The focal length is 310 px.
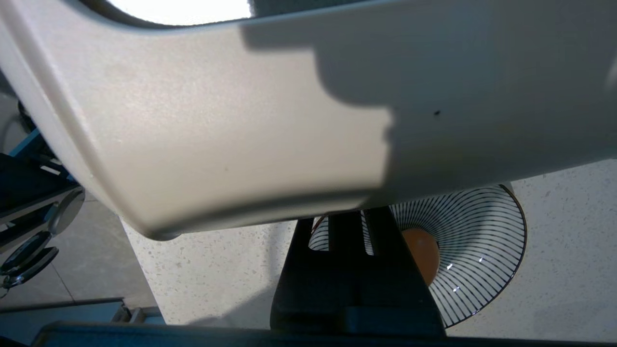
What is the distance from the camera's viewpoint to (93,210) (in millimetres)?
1379

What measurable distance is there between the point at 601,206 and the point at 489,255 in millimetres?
115

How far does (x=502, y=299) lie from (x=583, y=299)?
0.097 metres

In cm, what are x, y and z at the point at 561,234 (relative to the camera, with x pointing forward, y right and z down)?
(28.9, 23.8, 5.7)

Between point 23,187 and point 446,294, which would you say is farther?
point 23,187

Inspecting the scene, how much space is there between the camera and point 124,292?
1.554 metres

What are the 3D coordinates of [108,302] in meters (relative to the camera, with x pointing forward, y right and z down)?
(1.564, -1.023, 0.654)

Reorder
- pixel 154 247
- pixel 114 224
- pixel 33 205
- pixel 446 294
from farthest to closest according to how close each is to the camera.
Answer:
pixel 114 224, pixel 33 205, pixel 446 294, pixel 154 247

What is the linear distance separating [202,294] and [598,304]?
427 mm

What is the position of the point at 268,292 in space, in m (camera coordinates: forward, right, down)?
(0.295, -0.039, 0.113)

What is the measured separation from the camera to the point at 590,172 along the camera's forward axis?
0.854 feet

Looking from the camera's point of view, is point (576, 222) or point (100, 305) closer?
point (576, 222)

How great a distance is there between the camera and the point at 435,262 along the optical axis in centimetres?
23.6

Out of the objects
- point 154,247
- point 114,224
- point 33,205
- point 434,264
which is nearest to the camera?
point 434,264

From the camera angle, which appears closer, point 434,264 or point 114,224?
point 434,264

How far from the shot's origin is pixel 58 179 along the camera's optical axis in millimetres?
689

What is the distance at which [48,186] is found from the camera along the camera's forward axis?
25.34 inches

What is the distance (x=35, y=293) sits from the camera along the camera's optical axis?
1.513m

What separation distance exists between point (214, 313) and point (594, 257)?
0.384 m

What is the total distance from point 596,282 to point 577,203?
0.122 meters

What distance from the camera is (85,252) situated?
145.2 cm

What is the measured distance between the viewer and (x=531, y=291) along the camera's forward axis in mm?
323

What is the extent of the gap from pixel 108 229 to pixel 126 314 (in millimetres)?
475
